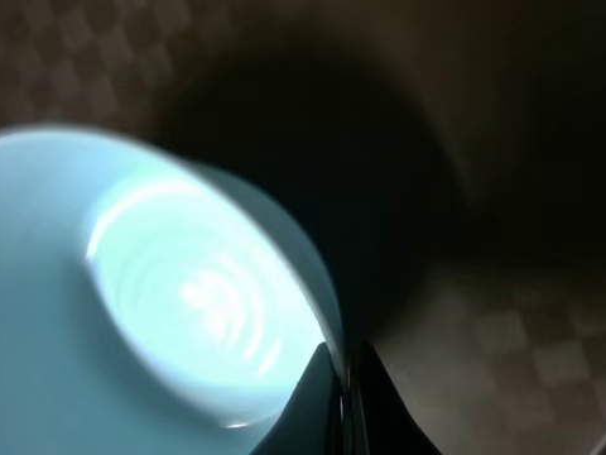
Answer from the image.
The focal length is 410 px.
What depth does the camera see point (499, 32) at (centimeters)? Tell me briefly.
The camera is 9.9 cm from point (499, 32).
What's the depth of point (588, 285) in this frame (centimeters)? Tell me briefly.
The camera is 10.2 cm from point (588, 285).
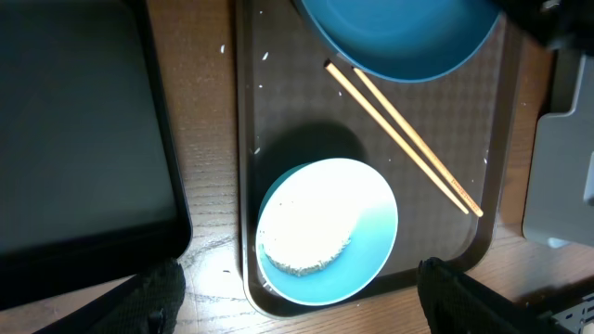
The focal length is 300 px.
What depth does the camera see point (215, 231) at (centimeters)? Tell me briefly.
The camera is 25.3 cm from point (215, 231).
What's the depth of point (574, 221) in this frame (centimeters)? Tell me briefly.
The camera is 35.1 cm from point (574, 221).
